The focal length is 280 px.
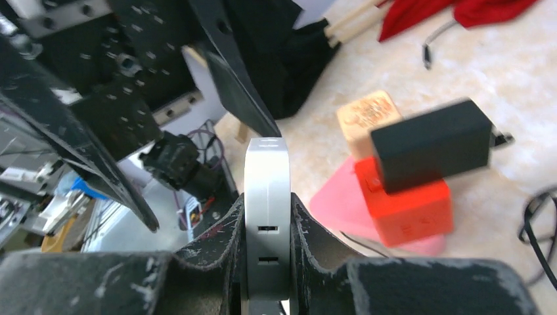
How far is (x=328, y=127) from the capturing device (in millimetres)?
459

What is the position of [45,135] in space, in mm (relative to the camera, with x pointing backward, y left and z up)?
(-147, 122, 13)

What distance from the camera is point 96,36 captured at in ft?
0.548

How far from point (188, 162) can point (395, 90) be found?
0.353m

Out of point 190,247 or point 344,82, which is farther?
point 344,82

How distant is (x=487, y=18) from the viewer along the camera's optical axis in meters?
0.361

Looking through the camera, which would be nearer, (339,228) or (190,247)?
(190,247)

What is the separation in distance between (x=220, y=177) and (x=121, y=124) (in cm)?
38.2

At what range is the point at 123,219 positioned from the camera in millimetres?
807

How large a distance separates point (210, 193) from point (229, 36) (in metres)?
0.408

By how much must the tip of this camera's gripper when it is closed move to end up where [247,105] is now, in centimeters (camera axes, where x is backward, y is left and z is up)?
(-3.6, 1.6, 5.6)

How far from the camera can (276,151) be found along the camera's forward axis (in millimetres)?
108

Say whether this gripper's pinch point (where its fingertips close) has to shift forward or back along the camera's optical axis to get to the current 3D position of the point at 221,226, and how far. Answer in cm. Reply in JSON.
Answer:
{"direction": "back", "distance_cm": 4.8}

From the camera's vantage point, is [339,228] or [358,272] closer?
[358,272]

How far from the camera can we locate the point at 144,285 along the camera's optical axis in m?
0.036

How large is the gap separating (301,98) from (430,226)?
36.8 cm

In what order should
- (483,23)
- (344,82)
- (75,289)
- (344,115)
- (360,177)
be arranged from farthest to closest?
(344,82)
(483,23)
(344,115)
(360,177)
(75,289)

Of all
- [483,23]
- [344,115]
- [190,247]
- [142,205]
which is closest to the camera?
[190,247]

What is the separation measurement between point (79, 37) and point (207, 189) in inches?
15.75

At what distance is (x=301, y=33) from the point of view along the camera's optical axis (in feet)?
1.979

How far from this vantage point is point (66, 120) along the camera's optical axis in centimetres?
14.3

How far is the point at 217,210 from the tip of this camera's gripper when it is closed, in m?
0.391

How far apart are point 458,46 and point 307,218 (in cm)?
39.4

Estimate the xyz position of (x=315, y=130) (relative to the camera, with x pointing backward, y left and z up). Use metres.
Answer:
(-0.476, -0.062, 0.049)

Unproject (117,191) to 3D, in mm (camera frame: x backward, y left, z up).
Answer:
(-144, 83, -16)

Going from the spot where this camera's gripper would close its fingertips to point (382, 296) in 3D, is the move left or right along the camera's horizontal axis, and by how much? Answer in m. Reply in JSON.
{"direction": "right", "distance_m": 0.016}

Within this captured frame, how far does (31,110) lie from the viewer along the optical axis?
13.8 cm
